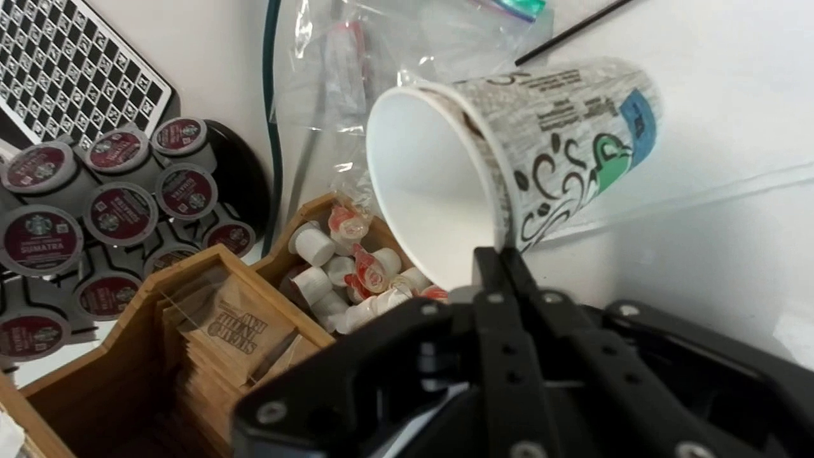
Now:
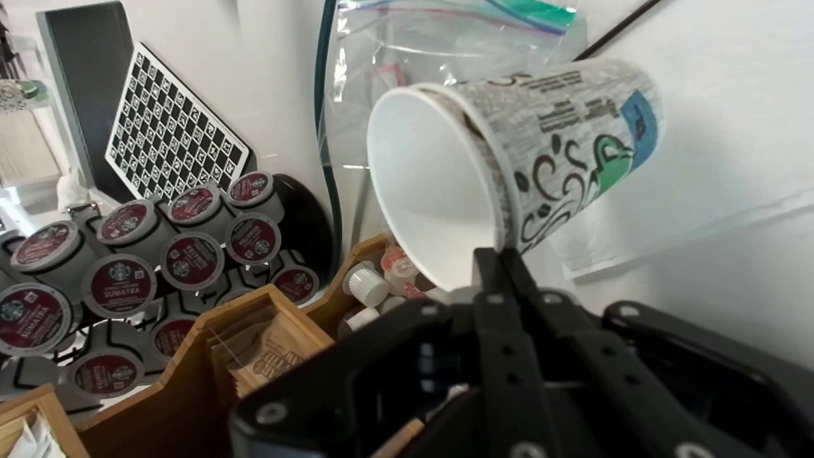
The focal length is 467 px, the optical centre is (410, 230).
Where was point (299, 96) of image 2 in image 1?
[238, 38]
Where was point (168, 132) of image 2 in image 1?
[64, 57]
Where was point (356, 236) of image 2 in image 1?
[297, 192]
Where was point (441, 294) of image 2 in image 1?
[388, 255]
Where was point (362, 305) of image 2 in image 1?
[308, 264]
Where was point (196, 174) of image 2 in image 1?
[103, 110]
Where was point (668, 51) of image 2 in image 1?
[623, 53]
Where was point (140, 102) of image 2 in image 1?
[24, 15]
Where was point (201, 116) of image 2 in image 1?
[109, 43]
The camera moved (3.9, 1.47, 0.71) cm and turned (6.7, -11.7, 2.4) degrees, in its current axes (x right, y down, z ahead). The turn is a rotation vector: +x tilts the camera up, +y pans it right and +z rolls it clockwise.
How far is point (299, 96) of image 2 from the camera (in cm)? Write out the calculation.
In image 1: (238, 38)
Lens distortion: small
With the camera's turn undone = (238, 38) rotated by (-6.7, 11.7, -2.4) degrees = (338, 112)
Disparity in x = 338 - 299 = 39 px
Pixels from centre = 338 - 410 = -72 px
Depth = (focal length · move right - pixels from centre · move ahead) / disparity = (467 · 3.9 - (-72) · 0.71) / 39 = (1821.3 - (-51.12)) / 39 = 1872.42 / 39 = 48.0 cm
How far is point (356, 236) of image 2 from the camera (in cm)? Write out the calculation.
In image 1: (297, 192)
Lens distortion: small
With the camera's turn undone = (297, 192) rotated by (-6.7, 11.7, -2.4) degrees = (394, 250)
Disparity in x = 394 - 356 = 38 px
Pixels from centre = 394 - 410 = -16 px
Depth = (focal length · move right - pixels from centre · move ahead) / disparity = (467 · 3.9 - (-16) · 0.71) / 38 = (1821.3 - (-11.36)) / 38 = 1832.66 / 38 = 48.2 cm
